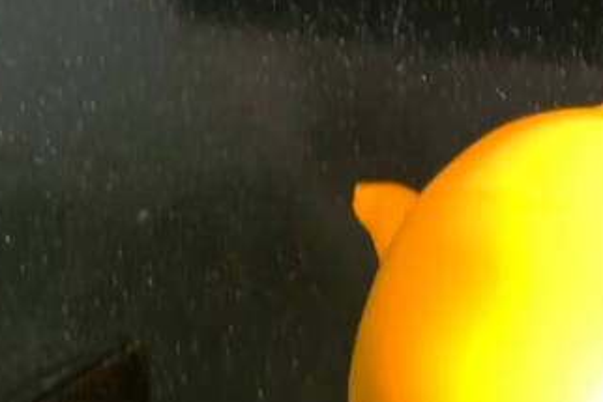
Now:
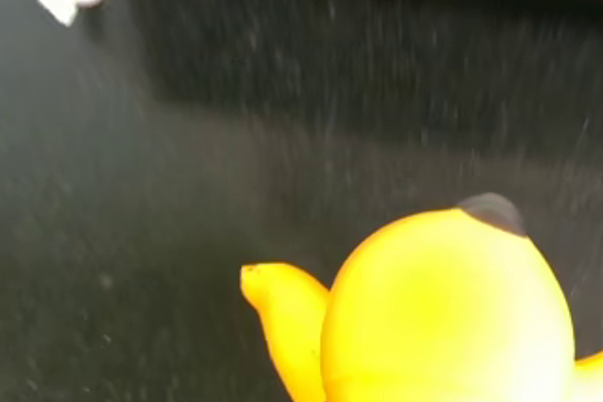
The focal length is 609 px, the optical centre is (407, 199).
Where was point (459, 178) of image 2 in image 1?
[560, 79]
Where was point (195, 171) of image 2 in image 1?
[239, 82]
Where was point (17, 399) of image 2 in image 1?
[51, 352]
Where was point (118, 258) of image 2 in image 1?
[156, 188]
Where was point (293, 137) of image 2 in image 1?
[353, 37]
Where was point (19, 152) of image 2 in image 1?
[31, 69]
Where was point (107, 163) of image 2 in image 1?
[134, 77]
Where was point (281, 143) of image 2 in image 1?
[340, 44]
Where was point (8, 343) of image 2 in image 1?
[35, 288]
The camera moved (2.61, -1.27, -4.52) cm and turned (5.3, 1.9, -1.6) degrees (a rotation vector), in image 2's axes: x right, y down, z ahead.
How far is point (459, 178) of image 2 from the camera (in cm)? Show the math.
Match in image 1: (560, 79)
Lens distortion: small
Without the rotation = (560, 79) rotated by (-5.3, -1.9, 1.6) degrees = (539, 141)
Parallax in x = 539 − 459 = 80 px
Pixels from centre = 539 − 407 = 132 px
Depth = (focal length × move right − pixels from centre × move ahead) / parallax = (609 × 2.61 − 132 × (-4.52)) / 80 = (1589.49 − (-596.64)) / 80 = 2186.13 / 80 = 27.3 cm
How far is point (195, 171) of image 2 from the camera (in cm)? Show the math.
Match in image 1: (239, 82)
Lens distortion: small
Without the rotation = (239, 82) rotated by (-5.3, -1.9, 1.6) degrees = (222, 134)
Parallax in y = 134 − 171 = -37 px
Pixels from centre = 134 − 199 = -65 px
Depth = (focal length × move down − pixels from centre × move ahead) / parallax = (609 × (-1.27) − (-65) × (-4.52)) / (-37) = (-773.43 − 293.8) / (-37) = -1067.23 / (-37) = 28.8 cm
